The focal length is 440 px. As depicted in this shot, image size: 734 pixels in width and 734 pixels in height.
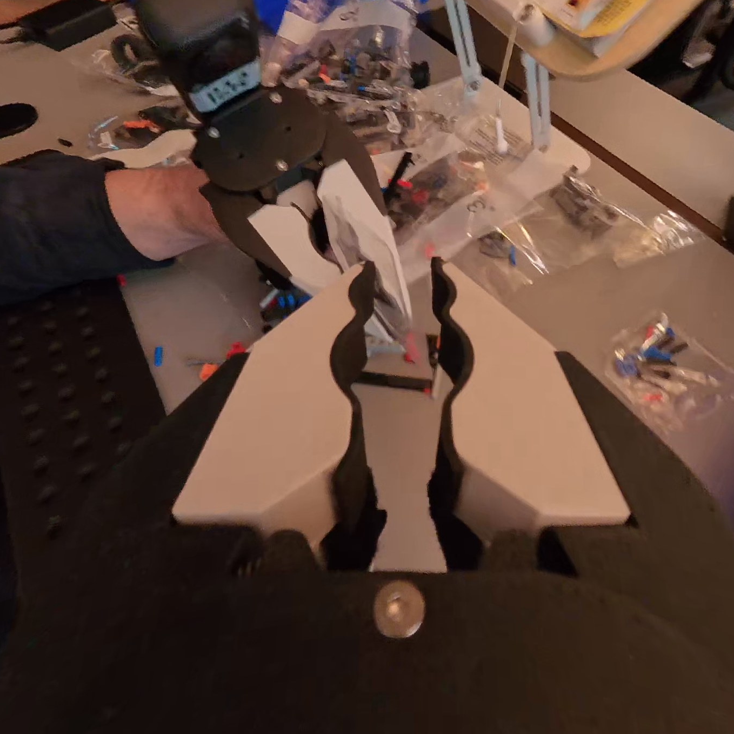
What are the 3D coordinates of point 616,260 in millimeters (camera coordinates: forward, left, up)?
(380, -236, 103)

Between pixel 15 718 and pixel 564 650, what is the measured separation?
0.057 metres

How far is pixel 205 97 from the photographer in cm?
21.1

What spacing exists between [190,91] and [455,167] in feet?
0.923

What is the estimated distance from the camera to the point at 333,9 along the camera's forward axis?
539mm

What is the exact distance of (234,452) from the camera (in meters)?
0.076

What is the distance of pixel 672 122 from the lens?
46.5cm

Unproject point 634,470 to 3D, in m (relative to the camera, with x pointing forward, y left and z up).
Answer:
(0.069, -0.043, -0.016)

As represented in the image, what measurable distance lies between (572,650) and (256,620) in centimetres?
3.4

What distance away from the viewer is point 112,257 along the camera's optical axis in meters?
0.340

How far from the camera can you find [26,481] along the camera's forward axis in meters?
0.311

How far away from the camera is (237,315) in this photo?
0.379 metres

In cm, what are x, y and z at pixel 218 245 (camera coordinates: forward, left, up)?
(41.4, 13.9, 12.1)

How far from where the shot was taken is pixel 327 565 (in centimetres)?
29.3

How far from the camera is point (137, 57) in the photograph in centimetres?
53.2
